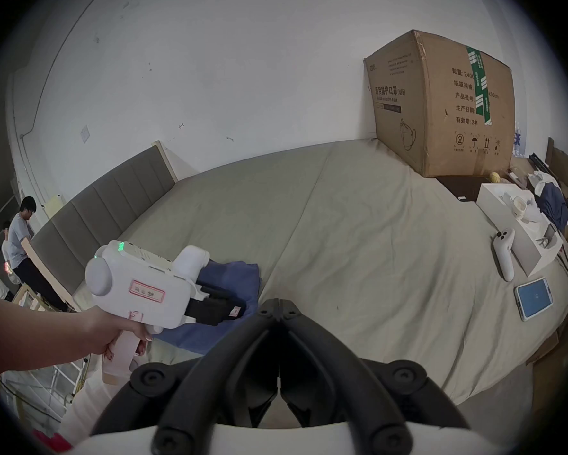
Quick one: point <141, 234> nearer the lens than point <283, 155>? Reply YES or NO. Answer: YES
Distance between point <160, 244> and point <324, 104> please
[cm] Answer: 109
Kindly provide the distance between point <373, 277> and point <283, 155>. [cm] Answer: 87
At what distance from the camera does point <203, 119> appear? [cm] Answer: 101
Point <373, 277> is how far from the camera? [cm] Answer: 29
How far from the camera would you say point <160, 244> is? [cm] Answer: 55
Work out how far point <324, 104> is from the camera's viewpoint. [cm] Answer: 90
